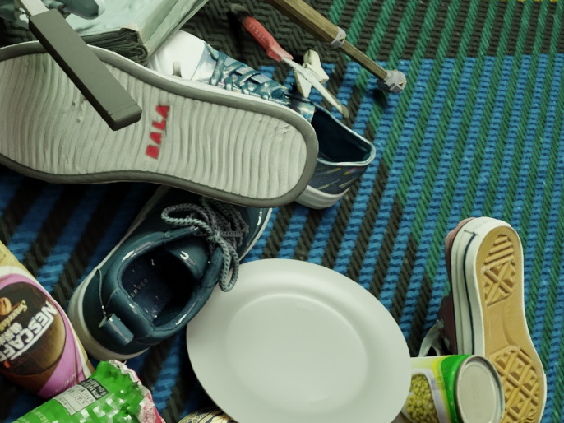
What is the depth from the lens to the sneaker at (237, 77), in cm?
65.6
